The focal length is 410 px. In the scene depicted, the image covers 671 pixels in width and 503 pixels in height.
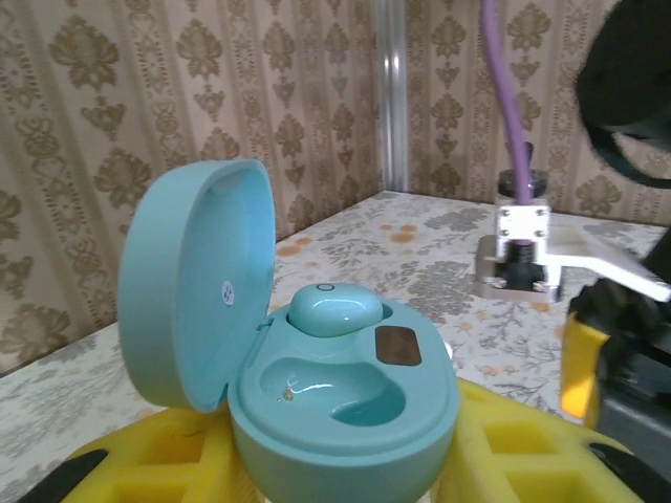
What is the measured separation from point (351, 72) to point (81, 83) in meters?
0.478

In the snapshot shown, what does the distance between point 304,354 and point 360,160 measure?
0.795 metres

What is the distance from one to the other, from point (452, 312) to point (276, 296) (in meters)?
0.215

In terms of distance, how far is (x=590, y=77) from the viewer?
0.495 feet

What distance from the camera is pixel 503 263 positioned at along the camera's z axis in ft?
0.617

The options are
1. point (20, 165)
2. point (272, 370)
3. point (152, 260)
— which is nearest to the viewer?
point (152, 260)

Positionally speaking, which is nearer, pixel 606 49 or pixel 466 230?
pixel 606 49

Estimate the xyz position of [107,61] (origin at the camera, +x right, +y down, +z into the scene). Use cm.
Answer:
(-25.6, -21.1, 44.7)

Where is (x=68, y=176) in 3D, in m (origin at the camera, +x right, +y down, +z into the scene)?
(-0.293, -0.082, 0.439)

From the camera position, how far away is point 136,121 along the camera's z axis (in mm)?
483

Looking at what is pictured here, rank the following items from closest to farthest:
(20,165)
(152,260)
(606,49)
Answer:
(152,260) → (606,49) → (20,165)

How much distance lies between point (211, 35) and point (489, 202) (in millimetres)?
565

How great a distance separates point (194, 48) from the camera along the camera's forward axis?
1.709ft

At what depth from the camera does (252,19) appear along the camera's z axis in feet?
1.900

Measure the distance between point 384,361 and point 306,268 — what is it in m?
0.510

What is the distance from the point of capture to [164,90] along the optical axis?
1.644 feet

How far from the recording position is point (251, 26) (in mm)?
580

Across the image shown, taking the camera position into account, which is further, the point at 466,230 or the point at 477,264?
the point at 466,230

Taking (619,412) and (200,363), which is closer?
(200,363)

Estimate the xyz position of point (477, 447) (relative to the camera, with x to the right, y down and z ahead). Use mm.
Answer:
(20, 29, 60)

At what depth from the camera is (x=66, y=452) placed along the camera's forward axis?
31.8 centimetres

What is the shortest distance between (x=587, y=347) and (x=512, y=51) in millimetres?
633

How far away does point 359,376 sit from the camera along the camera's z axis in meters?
0.074
